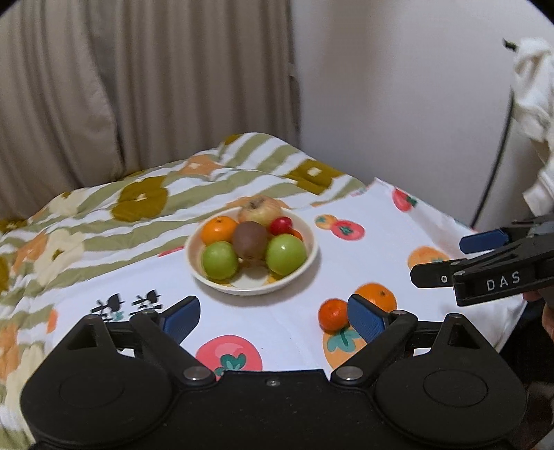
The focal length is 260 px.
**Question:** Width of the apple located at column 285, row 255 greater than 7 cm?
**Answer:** No.

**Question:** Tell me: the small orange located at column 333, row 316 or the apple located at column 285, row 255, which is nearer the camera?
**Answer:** That's the small orange.

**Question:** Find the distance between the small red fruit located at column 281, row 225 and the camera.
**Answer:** The small red fruit located at column 281, row 225 sits about 36.1 cm away.

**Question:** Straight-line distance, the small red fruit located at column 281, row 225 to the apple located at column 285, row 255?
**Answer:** Around 4.8 cm.

